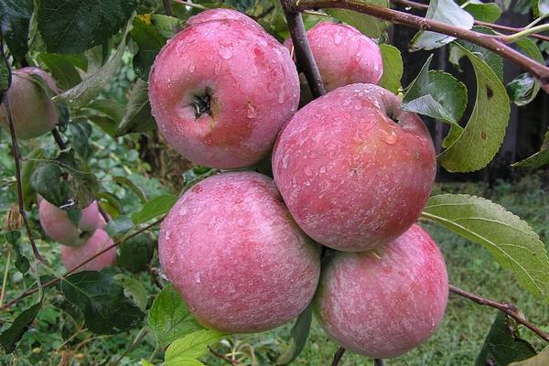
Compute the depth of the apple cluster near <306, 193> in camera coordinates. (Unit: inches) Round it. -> 15 inches
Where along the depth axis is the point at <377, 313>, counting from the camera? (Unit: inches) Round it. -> 16 inches
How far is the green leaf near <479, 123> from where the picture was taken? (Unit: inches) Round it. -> 16 inches
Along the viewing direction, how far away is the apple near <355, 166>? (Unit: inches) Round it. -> 15 inches
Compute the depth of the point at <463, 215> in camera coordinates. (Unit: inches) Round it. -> 18 inches
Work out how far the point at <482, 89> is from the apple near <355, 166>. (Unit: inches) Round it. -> 3 inches
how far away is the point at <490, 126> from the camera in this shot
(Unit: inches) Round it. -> 16 inches
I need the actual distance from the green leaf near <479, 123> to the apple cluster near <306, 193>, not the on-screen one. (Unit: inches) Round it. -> 4 inches
